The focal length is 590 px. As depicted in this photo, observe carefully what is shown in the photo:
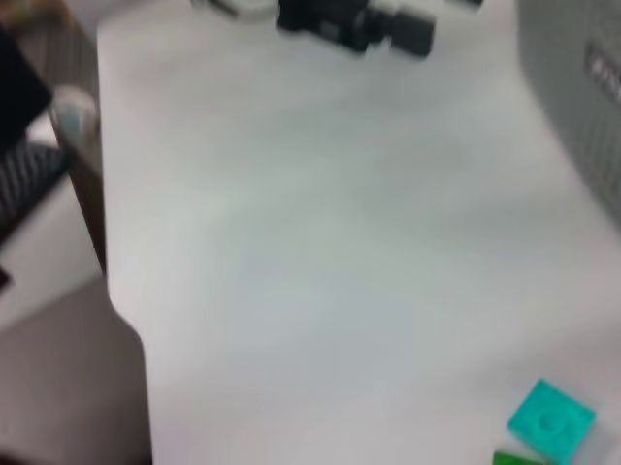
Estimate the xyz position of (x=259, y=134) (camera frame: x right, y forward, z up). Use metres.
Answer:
(-0.049, 0.505, 0.086)

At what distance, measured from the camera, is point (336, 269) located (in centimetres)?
40.3

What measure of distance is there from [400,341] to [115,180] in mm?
300

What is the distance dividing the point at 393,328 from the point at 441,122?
178mm

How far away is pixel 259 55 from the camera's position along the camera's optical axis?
1.879ft

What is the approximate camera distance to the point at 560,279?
14.05 inches

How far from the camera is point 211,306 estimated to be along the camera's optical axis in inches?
16.29

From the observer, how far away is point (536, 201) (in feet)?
1.29

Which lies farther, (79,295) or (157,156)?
(79,295)

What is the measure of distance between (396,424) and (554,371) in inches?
3.63

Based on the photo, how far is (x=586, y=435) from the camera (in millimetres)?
305

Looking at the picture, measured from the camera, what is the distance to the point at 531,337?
1.120 ft

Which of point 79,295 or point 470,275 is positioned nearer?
point 470,275

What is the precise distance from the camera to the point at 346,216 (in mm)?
427

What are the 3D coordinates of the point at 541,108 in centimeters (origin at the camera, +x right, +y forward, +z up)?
(16.5, 43.4, 9.2)

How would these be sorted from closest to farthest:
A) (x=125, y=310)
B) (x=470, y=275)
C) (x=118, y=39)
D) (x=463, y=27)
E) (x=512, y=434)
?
(x=512, y=434)
(x=470, y=275)
(x=125, y=310)
(x=463, y=27)
(x=118, y=39)

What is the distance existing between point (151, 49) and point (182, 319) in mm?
345

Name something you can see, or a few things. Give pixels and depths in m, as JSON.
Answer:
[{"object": "teal block", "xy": [552, 419], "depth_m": 0.306}]
